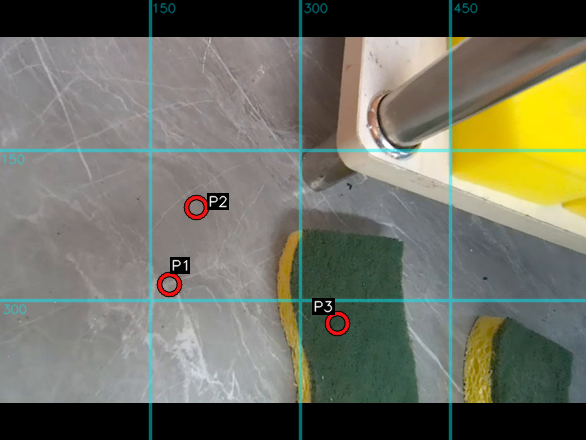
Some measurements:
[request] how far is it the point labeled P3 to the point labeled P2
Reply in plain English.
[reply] Straight-line distance, the point labeled P3 to the point labeled P2: 0.093 m.
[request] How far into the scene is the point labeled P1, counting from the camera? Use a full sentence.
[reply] Along the camera's viewing axis, the point labeled P1 is 0.179 m out.
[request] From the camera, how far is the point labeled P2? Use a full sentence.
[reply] In camera coordinates, the point labeled P2 has a depth of 0.193 m.
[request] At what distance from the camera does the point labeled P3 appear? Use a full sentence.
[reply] The depth of the point labeled P3 is 0.194 m.
